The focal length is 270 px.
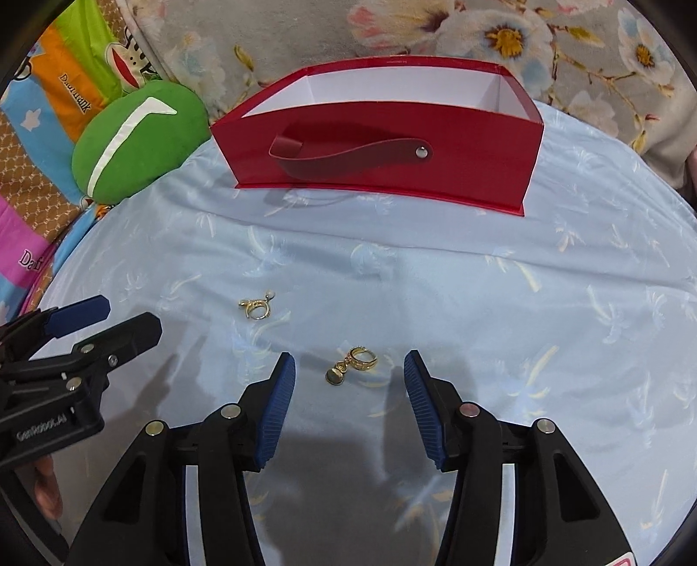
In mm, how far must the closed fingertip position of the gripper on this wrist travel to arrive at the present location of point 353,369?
10

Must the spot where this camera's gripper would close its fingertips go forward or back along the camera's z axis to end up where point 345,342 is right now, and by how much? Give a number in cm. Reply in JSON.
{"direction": "forward", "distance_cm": 2.0}

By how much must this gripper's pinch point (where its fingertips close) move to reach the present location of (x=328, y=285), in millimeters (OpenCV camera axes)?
(-15, -41, 45)

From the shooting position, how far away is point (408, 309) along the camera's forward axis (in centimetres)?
15.6

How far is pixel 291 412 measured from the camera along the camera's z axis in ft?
0.419

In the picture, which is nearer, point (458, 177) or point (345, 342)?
point (345, 342)

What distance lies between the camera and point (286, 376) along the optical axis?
4.19 inches

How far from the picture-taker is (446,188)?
0.711 feet

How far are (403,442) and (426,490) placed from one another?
0.027 meters

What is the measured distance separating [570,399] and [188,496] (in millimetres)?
218

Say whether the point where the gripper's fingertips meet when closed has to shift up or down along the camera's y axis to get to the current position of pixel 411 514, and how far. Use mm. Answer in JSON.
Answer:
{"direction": "down", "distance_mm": 63}

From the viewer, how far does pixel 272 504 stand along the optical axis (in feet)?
0.317

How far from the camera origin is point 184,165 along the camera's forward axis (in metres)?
0.416

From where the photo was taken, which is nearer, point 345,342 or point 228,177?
point 345,342

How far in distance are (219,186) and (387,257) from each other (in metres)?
0.273

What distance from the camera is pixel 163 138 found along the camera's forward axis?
16.19 inches

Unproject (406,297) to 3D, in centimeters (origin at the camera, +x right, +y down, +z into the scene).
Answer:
(3.4, 0.3, 16.0)

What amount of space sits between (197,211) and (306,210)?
12.7 centimetres

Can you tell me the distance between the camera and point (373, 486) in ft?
0.327

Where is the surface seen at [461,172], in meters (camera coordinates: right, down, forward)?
(0.093, -0.100, 0.196)

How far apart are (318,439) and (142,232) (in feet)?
1.149

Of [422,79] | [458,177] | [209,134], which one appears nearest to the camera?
[458,177]

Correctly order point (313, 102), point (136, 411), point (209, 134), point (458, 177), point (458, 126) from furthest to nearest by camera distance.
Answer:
1. point (209, 134)
2. point (313, 102)
3. point (458, 177)
4. point (458, 126)
5. point (136, 411)

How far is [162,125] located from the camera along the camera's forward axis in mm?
398

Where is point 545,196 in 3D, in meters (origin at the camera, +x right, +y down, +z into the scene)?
(0.206, -0.101, 0.216)

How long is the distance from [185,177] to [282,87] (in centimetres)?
21.8
